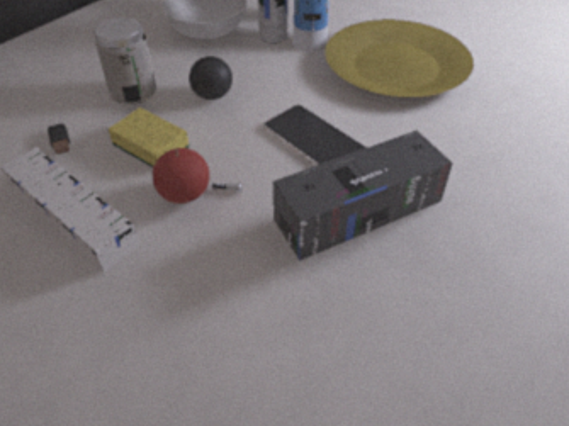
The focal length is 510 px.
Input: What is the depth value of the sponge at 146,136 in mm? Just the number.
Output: 664
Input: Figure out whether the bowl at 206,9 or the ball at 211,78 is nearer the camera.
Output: ball
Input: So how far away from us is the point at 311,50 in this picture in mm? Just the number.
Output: 853
